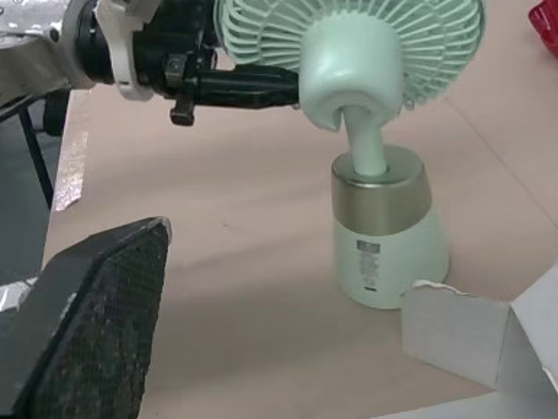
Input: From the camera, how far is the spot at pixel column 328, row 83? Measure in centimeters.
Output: The spot at pixel column 328, row 83 sits about 27.8 cm away.
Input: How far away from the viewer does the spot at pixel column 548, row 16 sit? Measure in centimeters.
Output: Depth: 56.8 cm.
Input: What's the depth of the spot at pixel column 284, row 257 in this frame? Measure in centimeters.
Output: I'd estimate 42.2 cm.
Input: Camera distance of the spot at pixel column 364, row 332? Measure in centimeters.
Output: Roughly 36.5 cm.
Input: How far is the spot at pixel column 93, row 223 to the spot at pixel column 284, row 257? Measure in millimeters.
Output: 172 mm or so.
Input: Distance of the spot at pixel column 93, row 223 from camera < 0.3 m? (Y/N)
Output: N
